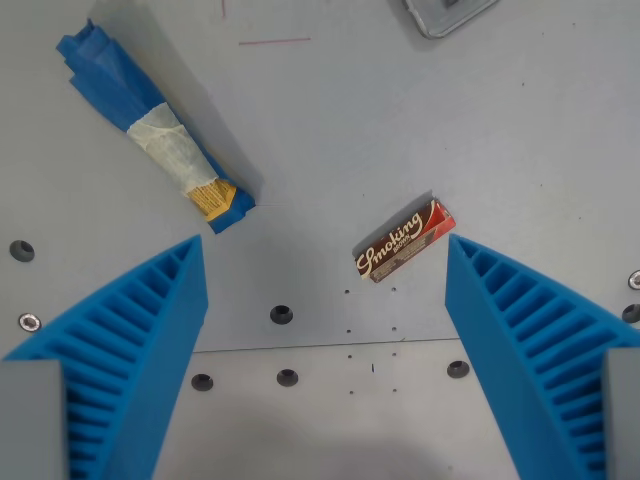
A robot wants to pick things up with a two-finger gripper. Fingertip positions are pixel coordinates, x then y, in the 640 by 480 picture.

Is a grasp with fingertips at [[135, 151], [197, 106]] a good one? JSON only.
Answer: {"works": true}

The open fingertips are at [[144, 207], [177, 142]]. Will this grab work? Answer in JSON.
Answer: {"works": false, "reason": "finger_hits_object"}

